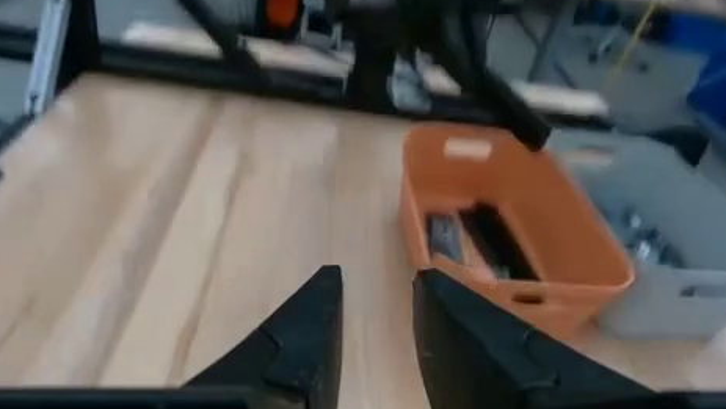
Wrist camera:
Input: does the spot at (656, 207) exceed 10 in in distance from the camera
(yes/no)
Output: Yes.
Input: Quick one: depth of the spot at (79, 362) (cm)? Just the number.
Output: 30.9
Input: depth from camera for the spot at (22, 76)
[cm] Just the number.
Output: 57.3
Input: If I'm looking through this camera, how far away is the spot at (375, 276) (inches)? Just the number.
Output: 16.6
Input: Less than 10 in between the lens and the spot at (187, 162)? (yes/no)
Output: No.
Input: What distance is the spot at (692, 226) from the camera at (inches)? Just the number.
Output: 19.4
